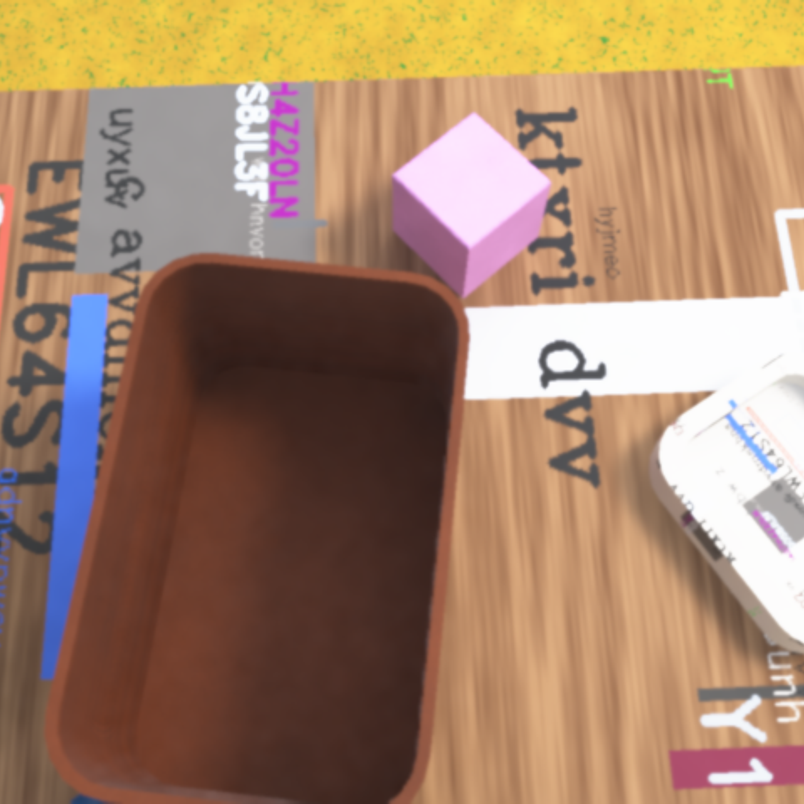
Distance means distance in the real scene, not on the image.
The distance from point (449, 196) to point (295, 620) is 13.9cm.
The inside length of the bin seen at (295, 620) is 13.0cm.
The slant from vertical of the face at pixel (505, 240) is 0 deg.
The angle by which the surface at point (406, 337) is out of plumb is 0 deg.
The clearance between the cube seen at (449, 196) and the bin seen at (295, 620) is 3.3cm.
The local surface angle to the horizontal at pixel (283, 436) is 0 deg.
